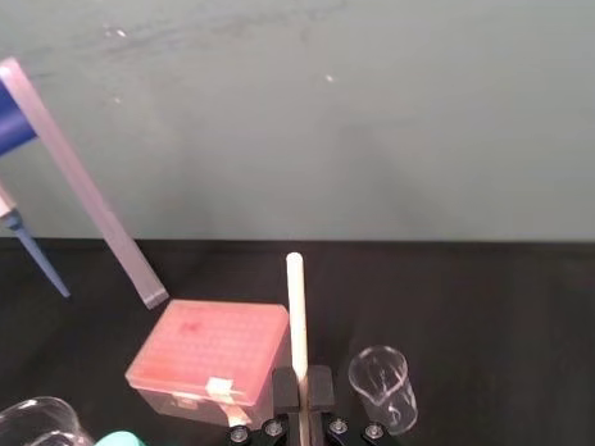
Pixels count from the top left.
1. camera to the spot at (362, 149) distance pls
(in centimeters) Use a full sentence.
From the lens, the spot at (362, 149) is about 78.8cm away.
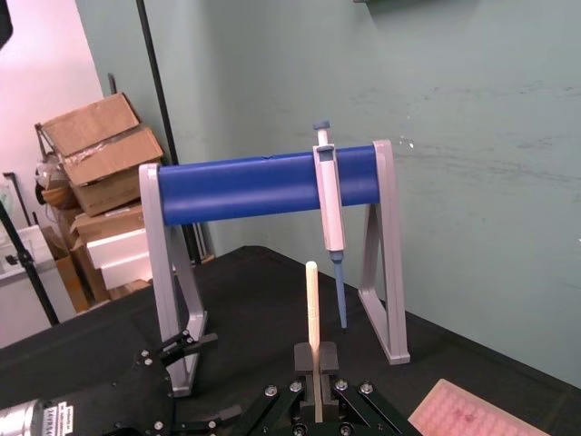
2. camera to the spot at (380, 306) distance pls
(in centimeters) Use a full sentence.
From the lens, the spot at (380, 306) is about 55.4cm away.
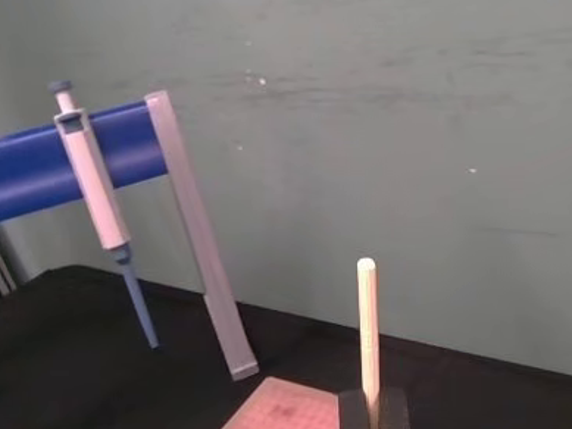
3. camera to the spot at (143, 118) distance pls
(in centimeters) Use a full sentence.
From the lens, the spot at (143, 118) is about 53.2cm away.
